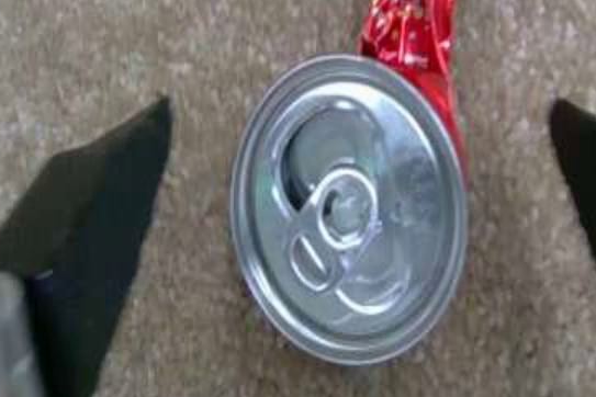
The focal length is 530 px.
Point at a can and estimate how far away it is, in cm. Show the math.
Pixel: (372, 285)
Endpoints: (231, 210), (465, 210)
Span in the image = 465 - 231 = 234 px
True span ≈ 5.6 cm
Depth = focal length * true span / span in the image = 530 * 5.6 / 234 = 12.7 cm
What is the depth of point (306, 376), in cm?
13.4
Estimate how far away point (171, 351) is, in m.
0.139
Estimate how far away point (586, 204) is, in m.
0.113
